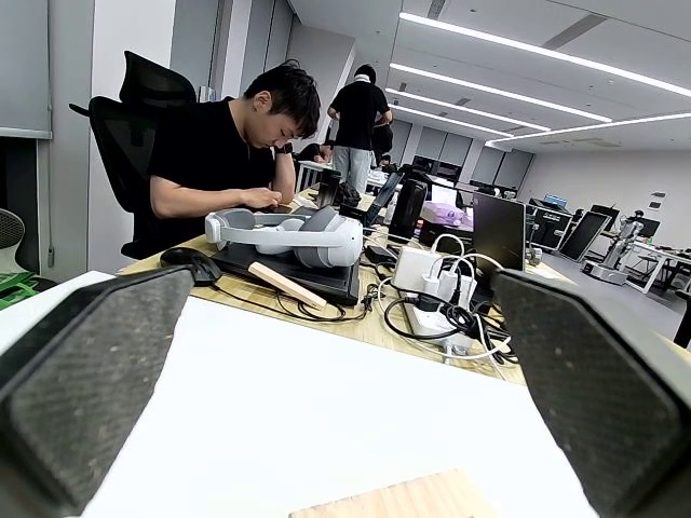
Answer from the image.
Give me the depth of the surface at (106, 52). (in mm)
Approx. 1103 millimetres

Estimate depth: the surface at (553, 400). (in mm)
Approx. 68 millimetres

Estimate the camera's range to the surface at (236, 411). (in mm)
Approx. 280 millimetres

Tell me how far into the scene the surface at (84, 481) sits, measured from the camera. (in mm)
Approx. 54 millimetres

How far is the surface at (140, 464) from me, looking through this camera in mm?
Approx. 219 millimetres

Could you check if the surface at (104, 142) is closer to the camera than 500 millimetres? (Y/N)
N

